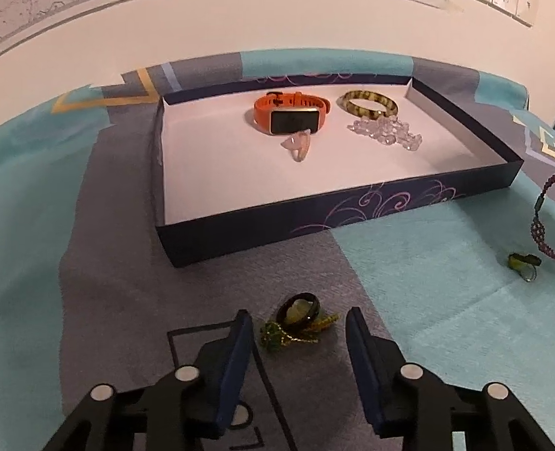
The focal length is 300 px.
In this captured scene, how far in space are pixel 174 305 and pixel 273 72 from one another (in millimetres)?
298

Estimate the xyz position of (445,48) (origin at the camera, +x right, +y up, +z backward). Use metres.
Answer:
(0.271, 0.300, -0.368)

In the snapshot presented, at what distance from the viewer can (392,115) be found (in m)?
0.270

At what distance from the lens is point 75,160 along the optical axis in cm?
23.6

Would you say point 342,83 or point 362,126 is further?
point 342,83

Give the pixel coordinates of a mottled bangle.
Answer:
[368,105]

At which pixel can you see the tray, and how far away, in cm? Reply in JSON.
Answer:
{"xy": [336, 208], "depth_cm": 16.3}

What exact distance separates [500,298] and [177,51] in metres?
0.392

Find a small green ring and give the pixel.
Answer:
(523, 264)

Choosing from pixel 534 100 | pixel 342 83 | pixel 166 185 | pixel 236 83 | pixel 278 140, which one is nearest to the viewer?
pixel 166 185

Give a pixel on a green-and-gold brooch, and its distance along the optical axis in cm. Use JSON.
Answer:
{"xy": [297, 321], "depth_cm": 12.3}

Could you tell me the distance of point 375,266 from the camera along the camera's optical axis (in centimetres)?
15.8

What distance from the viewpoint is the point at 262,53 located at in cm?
31.8

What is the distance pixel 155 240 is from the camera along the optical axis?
0.168 metres

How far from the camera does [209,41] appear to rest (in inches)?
11.76

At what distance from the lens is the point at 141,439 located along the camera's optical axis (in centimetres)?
9.1

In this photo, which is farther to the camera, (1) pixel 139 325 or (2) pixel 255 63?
(2) pixel 255 63

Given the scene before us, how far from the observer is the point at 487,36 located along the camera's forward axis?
1.168 ft

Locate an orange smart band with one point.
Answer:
(291, 117)

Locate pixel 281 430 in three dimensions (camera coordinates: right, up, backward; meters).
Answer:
(0.000, -0.083, -0.100)

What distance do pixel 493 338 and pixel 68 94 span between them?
458 mm

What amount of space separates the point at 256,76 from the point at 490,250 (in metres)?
0.308
